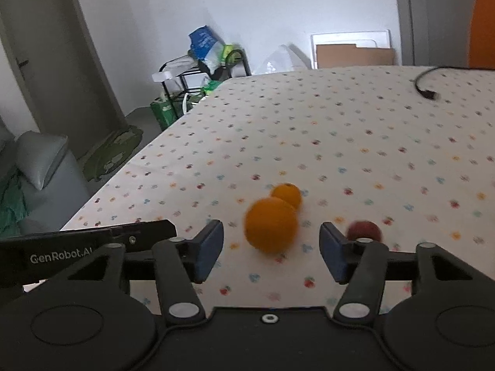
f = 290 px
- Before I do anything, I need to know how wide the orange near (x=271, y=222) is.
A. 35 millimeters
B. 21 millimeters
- A
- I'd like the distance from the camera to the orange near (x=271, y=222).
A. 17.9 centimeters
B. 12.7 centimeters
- A
